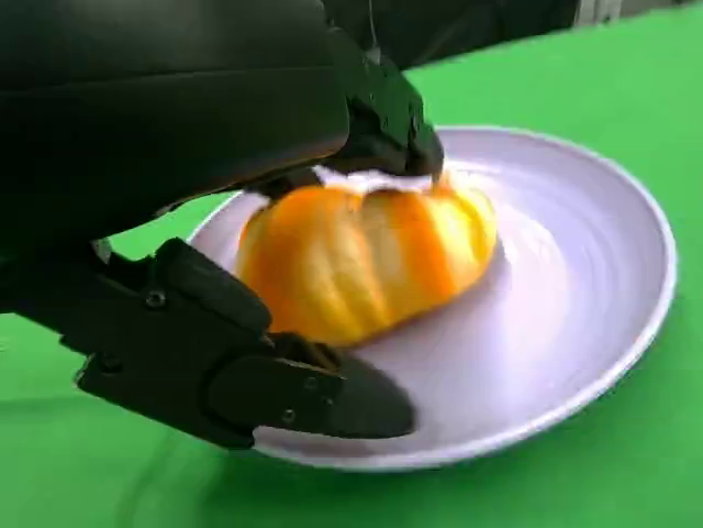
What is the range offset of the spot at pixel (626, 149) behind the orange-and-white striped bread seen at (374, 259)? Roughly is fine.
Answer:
That's about 8 cm.
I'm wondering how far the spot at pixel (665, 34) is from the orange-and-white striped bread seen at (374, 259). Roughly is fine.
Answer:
Just about 36 cm.
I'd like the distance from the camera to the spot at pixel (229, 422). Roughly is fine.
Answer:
Close to 11 cm.
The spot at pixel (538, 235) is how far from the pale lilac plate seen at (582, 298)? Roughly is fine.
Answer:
approx 4 cm
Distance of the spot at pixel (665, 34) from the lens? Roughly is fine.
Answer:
About 35 cm from the camera.
